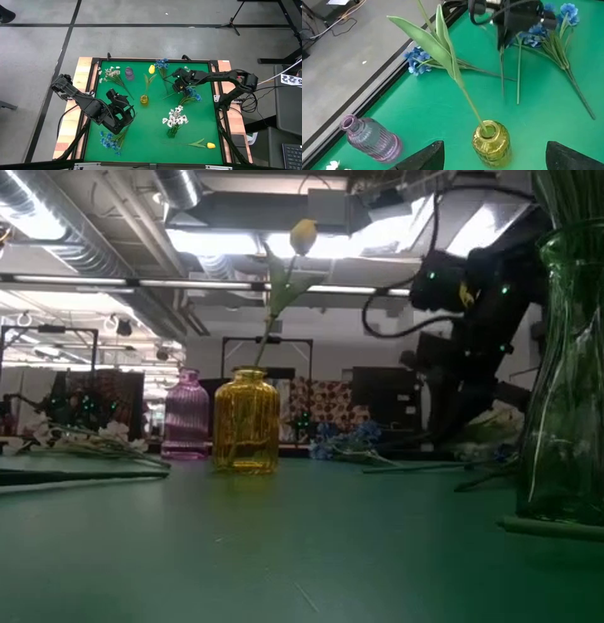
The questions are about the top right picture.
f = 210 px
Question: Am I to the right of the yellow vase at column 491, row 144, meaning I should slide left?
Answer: no

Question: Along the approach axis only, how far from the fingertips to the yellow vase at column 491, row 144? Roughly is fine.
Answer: 7in.

